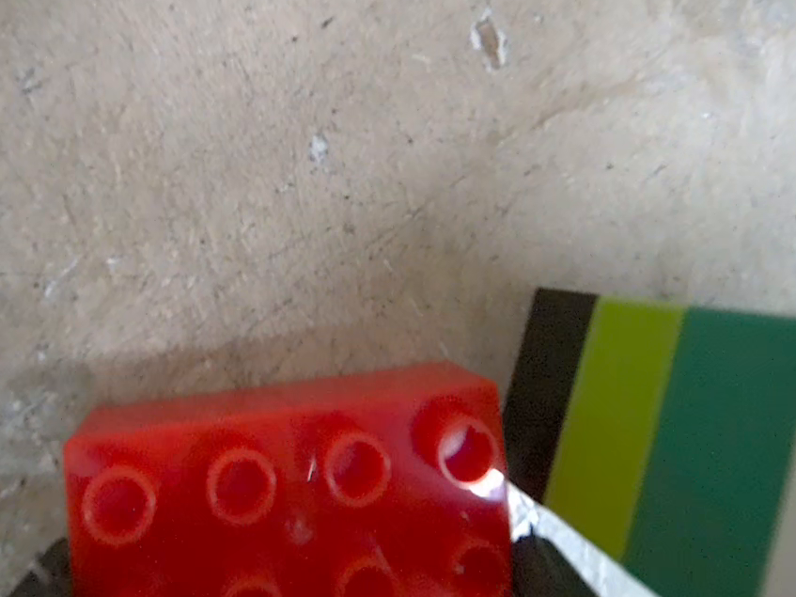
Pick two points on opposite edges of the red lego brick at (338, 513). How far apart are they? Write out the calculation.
True size ≈ 6.2 cm
Edge pixels: (70, 550), (504, 491)
Size in pixels = √((504 - 70)² + (550 - 491)²) = 438 px
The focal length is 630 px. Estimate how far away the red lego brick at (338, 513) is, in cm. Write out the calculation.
Distance = focal length · true size / size in pixels = 630 · 6.2 / 438 = 8.9 cm
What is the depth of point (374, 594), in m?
0.090
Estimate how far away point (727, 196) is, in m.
0.124
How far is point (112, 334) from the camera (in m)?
0.108
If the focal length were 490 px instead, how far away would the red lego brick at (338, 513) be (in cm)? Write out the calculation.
Distance = focal length · true size / size in pixels = 490 · 6.2 / 438 = 6.9 cm
